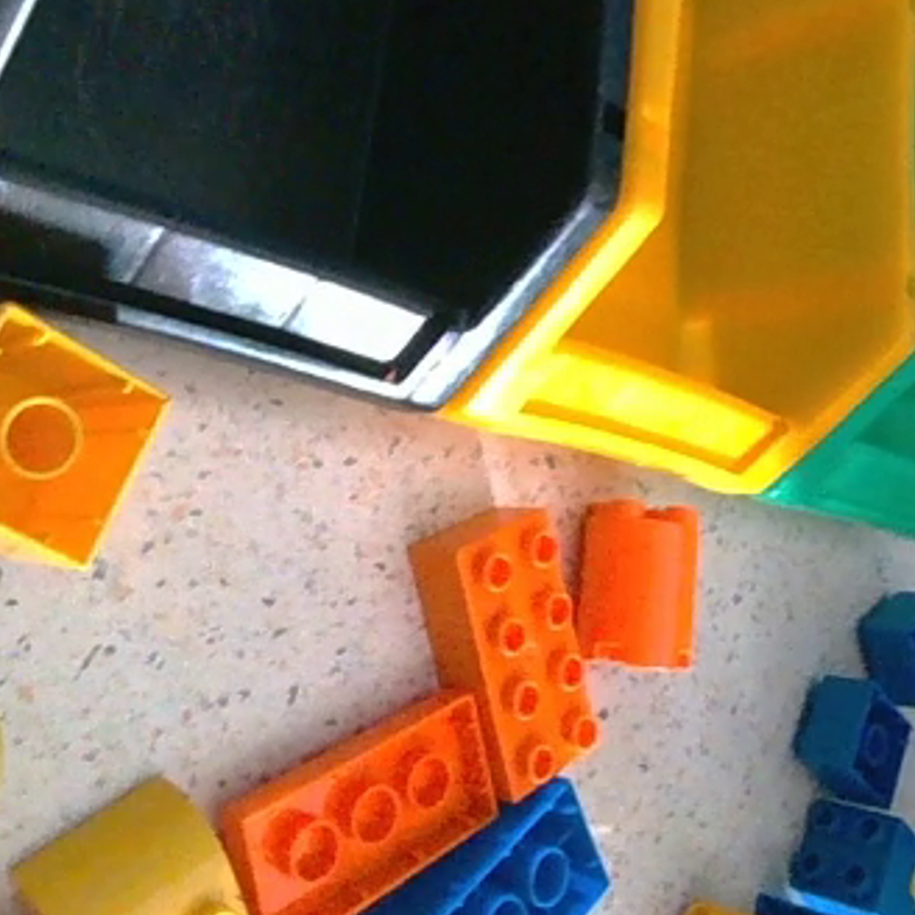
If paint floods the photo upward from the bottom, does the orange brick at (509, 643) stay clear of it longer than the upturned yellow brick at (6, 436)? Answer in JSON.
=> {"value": "no"}
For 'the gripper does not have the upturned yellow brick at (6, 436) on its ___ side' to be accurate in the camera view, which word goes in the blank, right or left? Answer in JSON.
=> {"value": "right"}
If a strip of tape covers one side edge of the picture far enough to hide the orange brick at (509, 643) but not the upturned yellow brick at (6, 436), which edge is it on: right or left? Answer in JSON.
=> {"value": "right"}
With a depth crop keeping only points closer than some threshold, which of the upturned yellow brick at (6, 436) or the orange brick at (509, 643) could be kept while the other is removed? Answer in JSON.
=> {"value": "the upturned yellow brick"}
